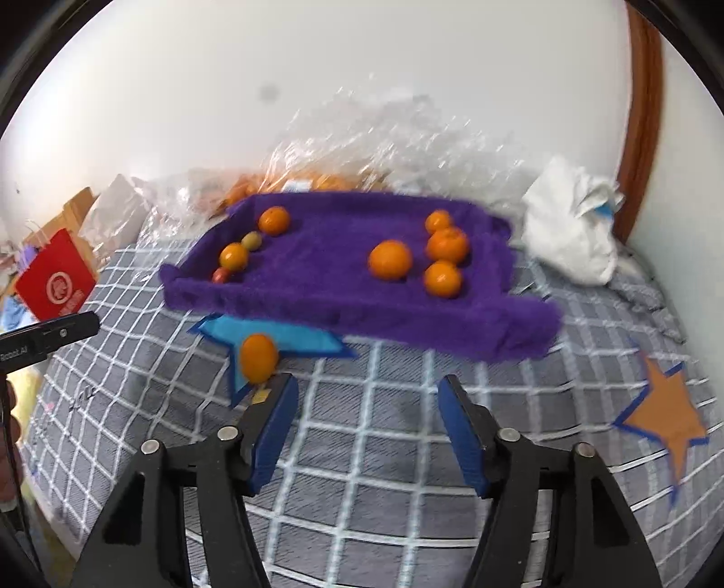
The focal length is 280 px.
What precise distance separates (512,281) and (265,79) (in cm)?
52.3

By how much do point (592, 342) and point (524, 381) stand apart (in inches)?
3.88

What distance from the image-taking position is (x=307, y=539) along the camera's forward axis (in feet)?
0.40

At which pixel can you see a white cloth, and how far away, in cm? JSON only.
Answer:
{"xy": [570, 230], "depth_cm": 23.9}

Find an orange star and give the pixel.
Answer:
[665,416]

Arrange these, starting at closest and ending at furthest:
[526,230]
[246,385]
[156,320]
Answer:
[246,385] < [156,320] < [526,230]

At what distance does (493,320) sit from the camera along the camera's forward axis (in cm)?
19.5

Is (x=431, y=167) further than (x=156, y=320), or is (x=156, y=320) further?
(x=431, y=167)

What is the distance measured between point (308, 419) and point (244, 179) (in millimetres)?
446

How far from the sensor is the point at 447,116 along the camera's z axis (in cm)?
38.0

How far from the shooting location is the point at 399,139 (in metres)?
0.39

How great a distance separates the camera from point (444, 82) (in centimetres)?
33.7

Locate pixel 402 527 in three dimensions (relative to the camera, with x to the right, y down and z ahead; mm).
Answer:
(21, 131, 128)

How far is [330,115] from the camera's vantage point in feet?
1.25

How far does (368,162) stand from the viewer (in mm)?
413

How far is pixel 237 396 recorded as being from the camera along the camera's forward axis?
0.646 feet

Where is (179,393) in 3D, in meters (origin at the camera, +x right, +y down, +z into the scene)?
(-0.162, 0.074, 0.194)

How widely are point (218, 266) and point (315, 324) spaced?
0.17m

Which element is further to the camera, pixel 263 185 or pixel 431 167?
pixel 263 185
